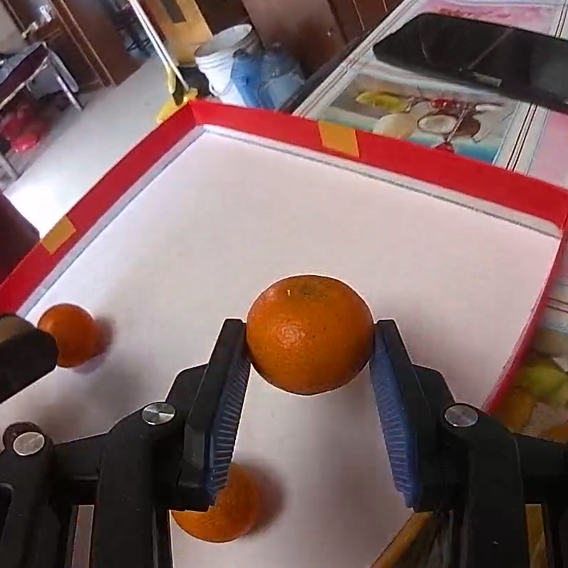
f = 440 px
To make the orange at column 310, row 333's bounding box enclose the black phone as well, do you extend it on the left or right side?
(A) right (B) left
Answer:
(A) right
If the column index for the orange at column 310, row 333 were accidentally copied from the black phone, would it be too small or too large, with columns numbered left to right?
(A) too large (B) too small
Answer:
(A) too large
If this photo were converted to a disparity image with closer points shown lighter, which would be lighter, the black phone or the orange at column 310, row 333?
(A) the black phone (B) the orange
Answer:
(B) the orange
